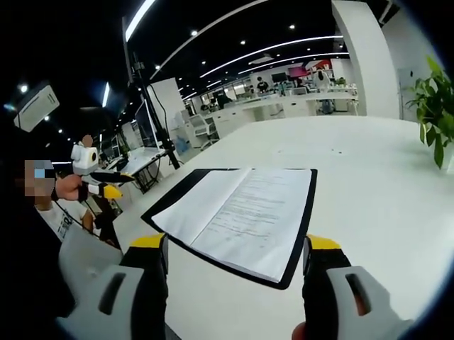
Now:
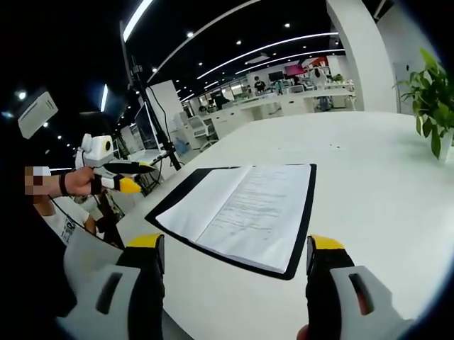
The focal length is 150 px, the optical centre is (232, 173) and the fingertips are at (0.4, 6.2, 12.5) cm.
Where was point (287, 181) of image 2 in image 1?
[286, 186]
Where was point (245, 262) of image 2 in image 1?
[240, 269]
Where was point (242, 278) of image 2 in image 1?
[238, 286]
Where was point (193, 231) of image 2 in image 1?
[188, 234]
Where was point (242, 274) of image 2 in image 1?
[237, 281]
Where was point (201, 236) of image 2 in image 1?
[195, 240]
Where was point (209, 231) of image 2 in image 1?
[204, 235]
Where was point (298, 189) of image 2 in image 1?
[297, 195]
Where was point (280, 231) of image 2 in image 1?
[277, 239]
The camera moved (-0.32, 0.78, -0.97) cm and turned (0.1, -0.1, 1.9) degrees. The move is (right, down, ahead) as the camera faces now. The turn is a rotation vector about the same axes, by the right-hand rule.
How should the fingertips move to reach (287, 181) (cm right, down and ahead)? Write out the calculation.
Same point in image 1: (286, 186)
Lens distortion: small
Without the rotation = (286, 186) rotated by (-0.1, 0.1, -1.9) degrees = (287, 184)
Disparity in y = 184 - 181 = 3 px, too small to triangulate
Depth ~ 35.5 cm
Right of the camera ~ 13.6 cm
Down from the camera ~ 2.1 cm
Offset = (right, down, depth) - fingertips = (13.6, 2.1, 35.5) - (0.4, 6.2, 12.5) = (13.2, -4.1, 23.0) cm
Between the fingers? no
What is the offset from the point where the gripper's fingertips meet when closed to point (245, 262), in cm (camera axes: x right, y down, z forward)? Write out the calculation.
Same point in image 1: (240, 269)
Lens distortion: too large to triangulate
Depth ~ 21.1 cm
Right of the camera ~ 2.1 cm
Down from the camera ~ 14.4 cm
Offset = (right, down, depth) - fingertips = (2.1, 14.4, 21.1) - (0.4, 6.2, 12.5) = (1.7, 8.2, 8.6) cm
Between the fingers? no
